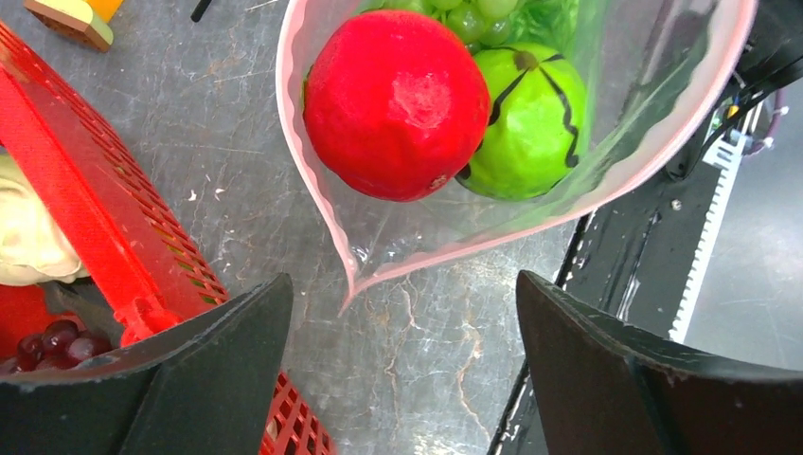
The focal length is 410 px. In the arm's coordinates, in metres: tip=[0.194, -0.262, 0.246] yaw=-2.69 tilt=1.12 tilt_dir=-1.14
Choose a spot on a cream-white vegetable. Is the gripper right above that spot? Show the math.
Cream-white vegetable: at (28, 237)
Spot straight below the gripper: (395, 309)
Offset right in the picture ≈ -0.220 m
Offset up in the picture ≈ 0.035 m
Picture right, in the arm's axes = (cos(yaw), sin(yaw)) = (cos(-2.69), sin(-2.69)) = (-0.900, -0.436)
Picture up, in the arm's axes = (-sin(yaw), cos(yaw)) = (0.436, -0.900)
Move = offset right × picture right + offset up × picture up = -0.220 × (-0.900, -0.436) + 0.035 × (0.436, -0.900) = (0.213, 0.064) m
Target = tip + move = (0.194, -0.262) + (0.213, 0.064) = (0.407, -0.198) m
Distance to move = √(0.213² + 0.064²) = 0.222 m
Lined up (within 0.02 m)? 0.222 ≥ 0.02, so no
